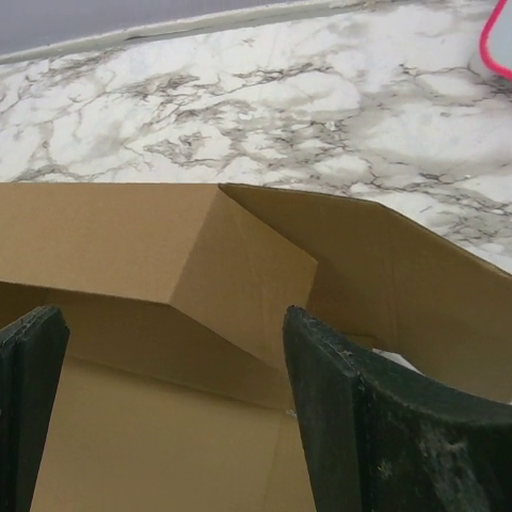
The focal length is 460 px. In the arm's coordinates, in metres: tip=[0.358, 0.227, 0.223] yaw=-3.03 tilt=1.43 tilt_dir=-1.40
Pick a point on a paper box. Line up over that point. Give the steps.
Paper box: at (174, 266)
Going straight down, the gripper lands at: (300, 431)
Gap right in the picture ~ -0.006 m
Gap up in the picture ~ 0.029 m
Picture right, in the arm's axes = (cos(yaw), sin(yaw)) = (cos(-3.03), sin(-3.03)) = (-0.994, -0.111)
Picture up, in the arm's axes = (-sin(yaw), cos(yaw)) = (0.111, -0.994)
Move = gap right * picture right + gap up * picture up = -0.006 * (-0.994, -0.111) + 0.029 * (0.111, -0.994) = (0.009, -0.028) m
Target = tip + move = (0.358, 0.227) + (0.009, -0.028) = (0.367, 0.199) m
Length of the move = sqrt(0.009**2 + (-0.028)**2) = 0.029 m
Already lined up (within 0.02 m)? 0.029 >= 0.02, so no
